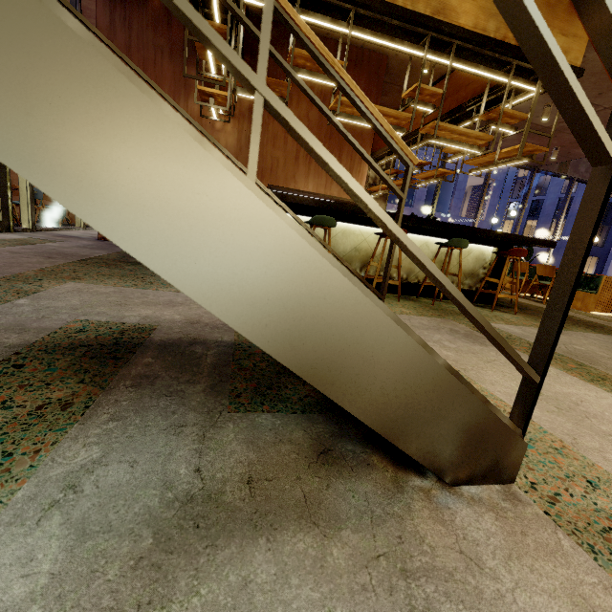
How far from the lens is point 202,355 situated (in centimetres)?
172

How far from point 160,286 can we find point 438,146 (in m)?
11.8

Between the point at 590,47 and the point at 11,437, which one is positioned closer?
the point at 11,437

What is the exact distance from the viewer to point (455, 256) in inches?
203

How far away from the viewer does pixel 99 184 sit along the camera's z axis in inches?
24.2

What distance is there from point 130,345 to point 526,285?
9.54 meters

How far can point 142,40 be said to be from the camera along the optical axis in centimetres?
561

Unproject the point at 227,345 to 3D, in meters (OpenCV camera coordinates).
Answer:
(-0.49, 0.25, 1.90)

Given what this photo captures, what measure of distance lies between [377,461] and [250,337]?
2.29ft

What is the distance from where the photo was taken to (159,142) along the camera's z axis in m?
0.61

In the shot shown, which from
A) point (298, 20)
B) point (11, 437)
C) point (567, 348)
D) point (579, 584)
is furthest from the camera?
point (567, 348)

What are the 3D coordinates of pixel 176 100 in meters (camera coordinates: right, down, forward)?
(-2.52, -3.98, 5.94)

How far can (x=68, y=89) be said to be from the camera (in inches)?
22.3

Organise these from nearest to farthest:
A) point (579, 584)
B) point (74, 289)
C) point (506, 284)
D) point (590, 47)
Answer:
point (579, 584), point (74, 289), point (590, 47), point (506, 284)

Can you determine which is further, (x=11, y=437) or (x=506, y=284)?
(x=506, y=284)

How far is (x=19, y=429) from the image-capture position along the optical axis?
98cm

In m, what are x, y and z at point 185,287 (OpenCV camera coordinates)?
(-0.27, -0.04, 0.70)

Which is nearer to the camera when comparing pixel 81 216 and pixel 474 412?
pixel 81 216

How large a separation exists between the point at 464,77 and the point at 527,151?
96.9 inches

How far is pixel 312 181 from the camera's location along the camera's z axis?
268 inches

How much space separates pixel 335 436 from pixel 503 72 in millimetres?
6076

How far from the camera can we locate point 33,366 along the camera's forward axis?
1353mm

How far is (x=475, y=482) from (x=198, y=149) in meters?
1.28
